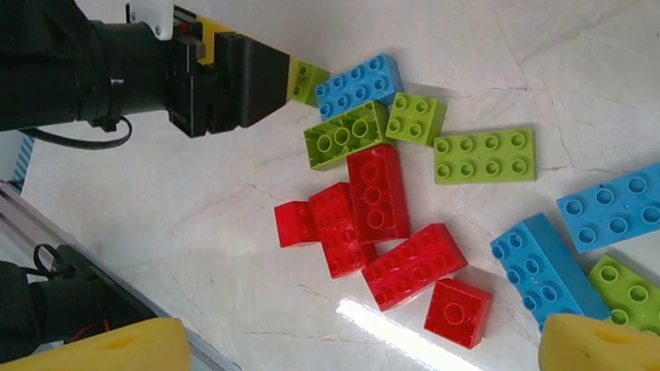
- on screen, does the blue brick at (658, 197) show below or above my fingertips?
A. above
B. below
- A
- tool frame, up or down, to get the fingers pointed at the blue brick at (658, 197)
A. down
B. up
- A
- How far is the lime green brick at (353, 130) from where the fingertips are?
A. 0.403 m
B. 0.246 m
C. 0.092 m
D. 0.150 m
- B
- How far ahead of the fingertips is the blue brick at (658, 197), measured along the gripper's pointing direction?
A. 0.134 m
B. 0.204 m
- A
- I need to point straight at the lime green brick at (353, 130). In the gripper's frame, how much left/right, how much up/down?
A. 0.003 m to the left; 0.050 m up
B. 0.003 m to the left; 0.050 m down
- B
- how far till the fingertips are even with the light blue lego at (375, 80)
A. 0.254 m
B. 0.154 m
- A
